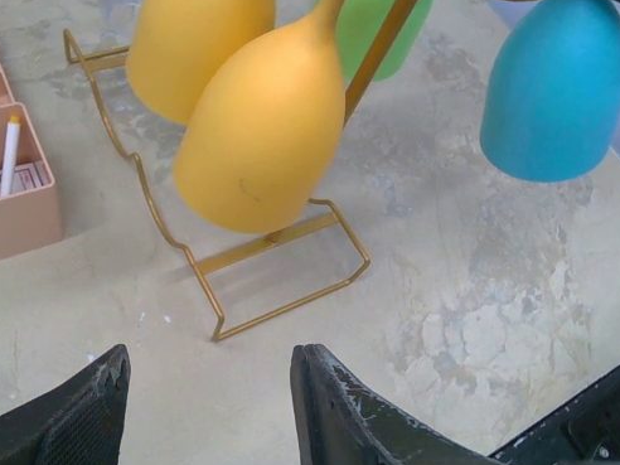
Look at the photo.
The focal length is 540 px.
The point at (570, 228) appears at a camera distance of 66 centimeters.
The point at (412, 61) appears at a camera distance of 72 centimeters.
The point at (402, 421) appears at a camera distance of 9 centimeters.
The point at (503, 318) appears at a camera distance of 57 centimeters.
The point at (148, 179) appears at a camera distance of 52 centimeters.
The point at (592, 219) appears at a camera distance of 68 centimeters.
